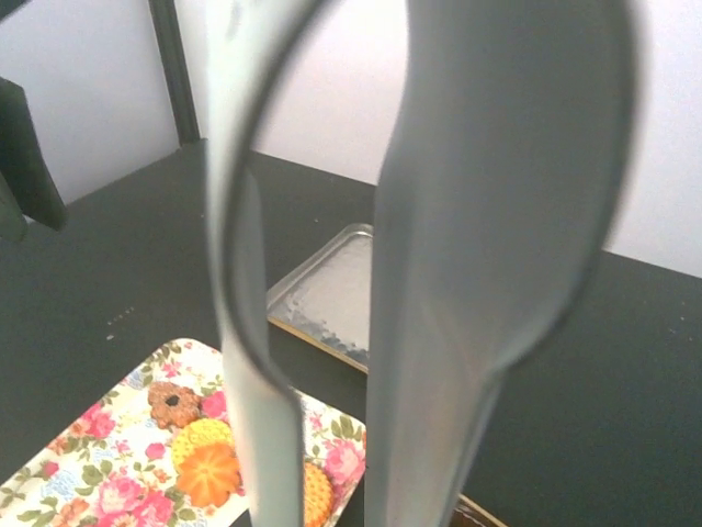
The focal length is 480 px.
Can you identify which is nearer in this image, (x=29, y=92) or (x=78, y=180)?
(x=29, y=92)

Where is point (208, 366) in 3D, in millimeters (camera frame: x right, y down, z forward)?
(-127, 91, 415)

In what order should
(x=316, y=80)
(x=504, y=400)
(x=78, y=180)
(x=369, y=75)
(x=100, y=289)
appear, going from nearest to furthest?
(x=504, y=400) → (x=100, y=289) → (x=369, y=75) → (x=316, y=80) → (x=78, y=180)

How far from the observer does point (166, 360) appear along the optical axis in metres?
0.418

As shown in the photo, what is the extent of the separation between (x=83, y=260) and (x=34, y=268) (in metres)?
0.055

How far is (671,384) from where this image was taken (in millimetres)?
410

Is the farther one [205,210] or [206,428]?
[205,210]

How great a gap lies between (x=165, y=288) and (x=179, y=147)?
18.03 inches

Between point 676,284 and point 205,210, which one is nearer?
point 676,284

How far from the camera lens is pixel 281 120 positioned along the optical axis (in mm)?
746

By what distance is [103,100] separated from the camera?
0.721 meters

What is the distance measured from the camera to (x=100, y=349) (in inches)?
17.12

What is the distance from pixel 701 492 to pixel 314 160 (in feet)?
1.986

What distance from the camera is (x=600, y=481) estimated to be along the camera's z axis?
0.342m

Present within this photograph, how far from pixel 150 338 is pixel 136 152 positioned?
0.475 meters

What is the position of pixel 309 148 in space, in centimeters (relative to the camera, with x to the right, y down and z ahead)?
(-6.6, -18.0, 74.6)

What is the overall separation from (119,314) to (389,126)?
41.5 cm

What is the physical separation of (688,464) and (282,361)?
32.0cm

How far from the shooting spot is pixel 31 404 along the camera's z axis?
38.4 cm

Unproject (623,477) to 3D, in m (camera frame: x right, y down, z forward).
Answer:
(0.193, 0.152, 0.345)

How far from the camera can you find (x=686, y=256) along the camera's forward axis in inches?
21.23

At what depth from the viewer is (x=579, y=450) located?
0.361 meters

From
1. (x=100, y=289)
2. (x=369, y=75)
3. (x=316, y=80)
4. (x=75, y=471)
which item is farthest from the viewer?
(x=316, y=80)
